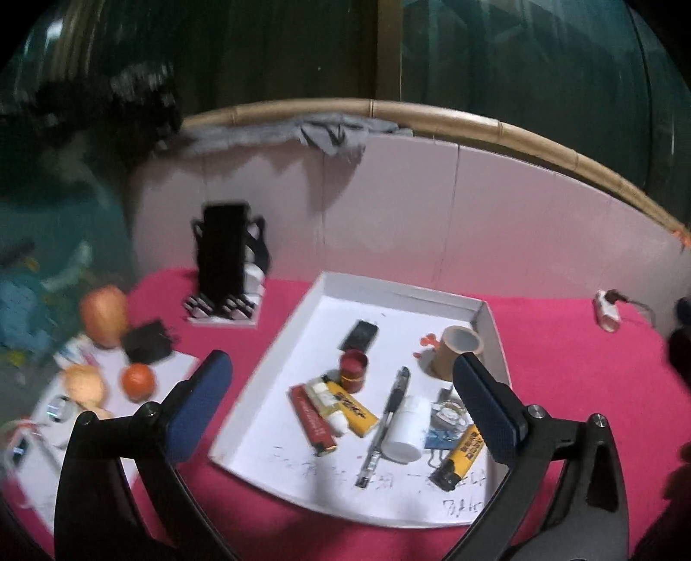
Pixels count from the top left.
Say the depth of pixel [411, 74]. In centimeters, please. 38.2 centimeters
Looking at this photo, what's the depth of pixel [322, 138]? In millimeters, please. 320 millimeters
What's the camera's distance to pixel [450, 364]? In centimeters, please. 26.4 centimeters
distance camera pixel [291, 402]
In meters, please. 0.247 meters
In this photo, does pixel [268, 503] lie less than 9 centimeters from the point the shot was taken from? No
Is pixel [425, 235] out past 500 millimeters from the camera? No
